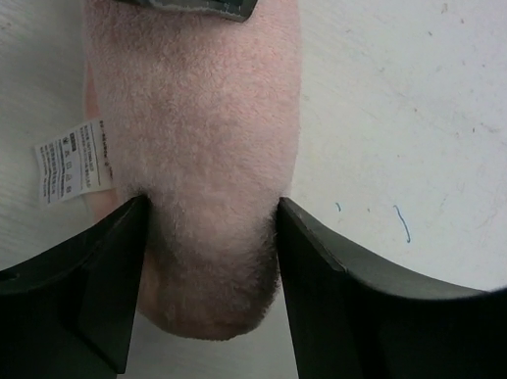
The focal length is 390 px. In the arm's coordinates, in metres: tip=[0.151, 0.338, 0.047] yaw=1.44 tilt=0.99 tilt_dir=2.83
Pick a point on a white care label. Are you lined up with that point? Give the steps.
White care label: pixel (74, 165)
Going straight down, the gripper lands at: (210, 207)
Gap right in the picture ≈ -0.053 m
Gap up in the picture ≈ 0.017 m
Picture right, in the arm's axes = (cos(yaw), sin(yaw)) = (cos(1.44), sin(1.44)) = (0.130, 0.991)
Picture up, in the arm's axes = (-sin(yaw), cos(yaw)) = (-0.991, 0.130)
Move = gap right × picture right + gap up × picture up = -0.053 × (0.130, 0.991) + 0.017 × (-0.991, 0.130) = (-0.024, -0.050) m
New position = tip + move = (0.151, 0.338) + (-0.024, -0.050) = (0.127, 0.288) m
Length of the move = √((-0.024)² + (-0.050)²) = 0.055 m
Lined up (within 0.02 m)? 0.055 ≥ 0.02, so no
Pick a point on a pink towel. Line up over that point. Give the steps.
Pink towel: pixel (196, 93)
Going straight down, the gripper lands at: (210, 207)
Gap right in the picture ≈ -0.012 m
Gap up in the picture ≈ 0.036 m
Picture right, in the arm's axes = (cos(yaw), sin(yaw)) = (cos(1.44), sin(1.44)) = (0.130, 0.991)
Picture up, in the arm's axes = (-sin(yaw), cos(yaw)) = (-0.991, 0.130)
Move = gap right × picture right + gap up × picture up = -0.012 × (0.130, 0.991) + 0.036 × (-0.991, 0.130) = (-0.037, -0.007) m
New position = tip + move = (0.151, 0.338) + (-0.037, -0.007) = (0.114, 0.331) m
Length of the move = √((-0.037)² + (-0.007)²) = 0.038 m
Lined up before the move (within 0.02 m)? 0.038 ≥ 0.02, so no
